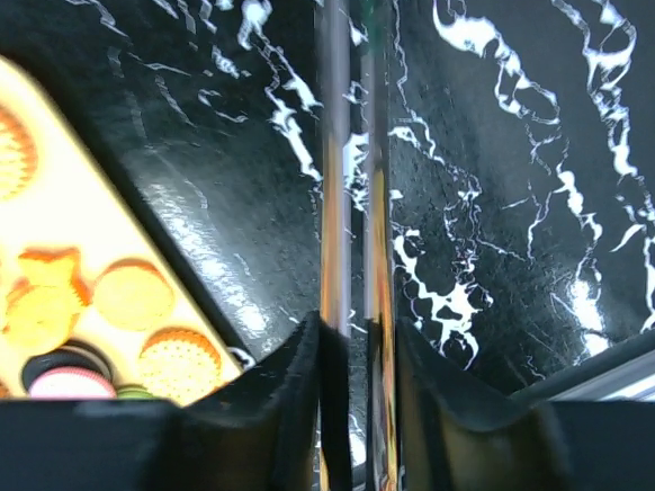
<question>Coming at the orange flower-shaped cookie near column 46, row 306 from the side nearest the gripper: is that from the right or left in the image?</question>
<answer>right</answer>
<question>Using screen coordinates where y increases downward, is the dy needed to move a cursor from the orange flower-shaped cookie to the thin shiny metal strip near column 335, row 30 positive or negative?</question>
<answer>negative</answer>
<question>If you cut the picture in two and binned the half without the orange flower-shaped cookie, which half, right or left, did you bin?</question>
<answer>right</answer>
